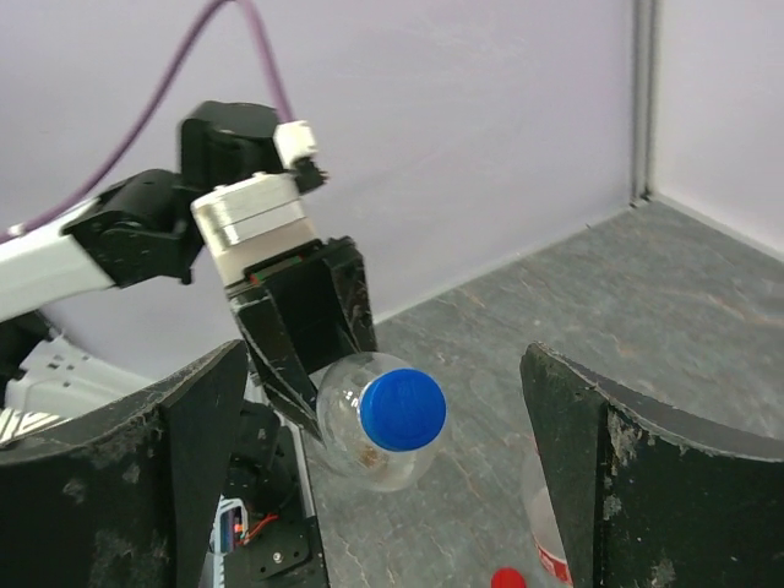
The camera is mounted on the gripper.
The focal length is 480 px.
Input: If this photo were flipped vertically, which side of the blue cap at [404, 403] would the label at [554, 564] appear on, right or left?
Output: Right
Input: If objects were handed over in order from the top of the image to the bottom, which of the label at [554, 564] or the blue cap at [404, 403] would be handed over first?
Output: The blue cap
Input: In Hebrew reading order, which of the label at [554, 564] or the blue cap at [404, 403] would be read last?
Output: The blue cap
